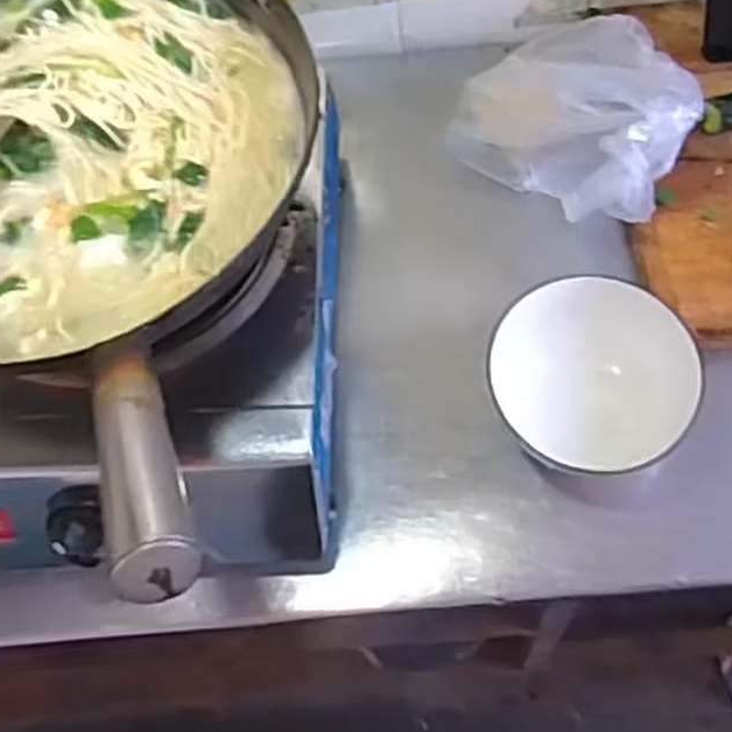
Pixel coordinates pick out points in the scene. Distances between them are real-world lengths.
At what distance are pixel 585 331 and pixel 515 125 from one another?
0.617ft

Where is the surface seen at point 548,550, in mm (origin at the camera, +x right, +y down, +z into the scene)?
(126, 120, 636)

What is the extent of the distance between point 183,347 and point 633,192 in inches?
12.78

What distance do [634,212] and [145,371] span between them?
371 mm

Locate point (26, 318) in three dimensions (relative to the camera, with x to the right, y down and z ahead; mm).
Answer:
(-187, -30, 512)

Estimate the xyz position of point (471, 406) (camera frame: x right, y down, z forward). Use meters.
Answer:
(0.078, 0.025, 0.668)

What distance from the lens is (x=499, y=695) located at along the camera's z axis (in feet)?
4.244

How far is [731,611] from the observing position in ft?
4.239

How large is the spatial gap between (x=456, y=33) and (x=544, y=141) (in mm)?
186

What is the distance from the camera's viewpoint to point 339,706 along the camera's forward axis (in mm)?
1277

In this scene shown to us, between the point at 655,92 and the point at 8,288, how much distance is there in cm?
42.7

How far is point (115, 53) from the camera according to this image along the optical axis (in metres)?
0.564

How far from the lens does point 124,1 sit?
1.921ft

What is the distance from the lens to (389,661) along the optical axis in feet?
3.733

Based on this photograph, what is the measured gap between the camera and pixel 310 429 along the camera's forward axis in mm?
584

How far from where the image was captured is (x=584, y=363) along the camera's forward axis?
2.088ft

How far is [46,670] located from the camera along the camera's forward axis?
1.287 metres
